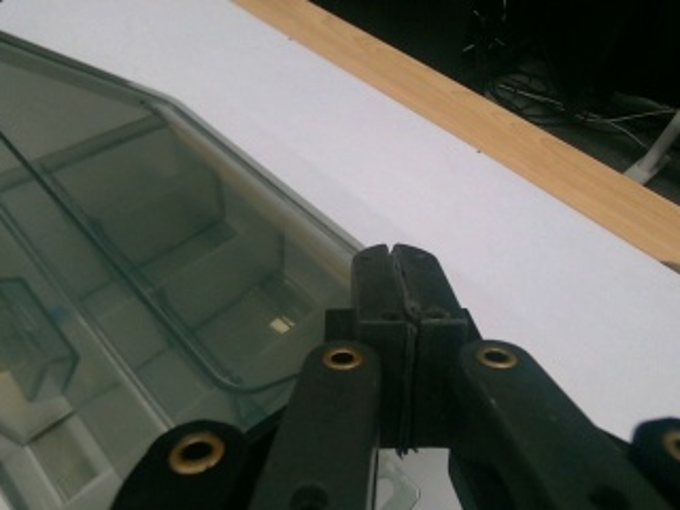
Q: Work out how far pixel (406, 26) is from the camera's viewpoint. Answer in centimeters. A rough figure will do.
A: 139
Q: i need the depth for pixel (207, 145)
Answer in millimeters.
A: 229
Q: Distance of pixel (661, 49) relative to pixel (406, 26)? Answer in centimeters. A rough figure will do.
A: 89
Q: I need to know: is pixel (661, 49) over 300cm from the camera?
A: No
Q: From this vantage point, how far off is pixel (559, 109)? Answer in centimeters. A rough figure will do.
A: 166
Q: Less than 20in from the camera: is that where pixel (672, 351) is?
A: Yes
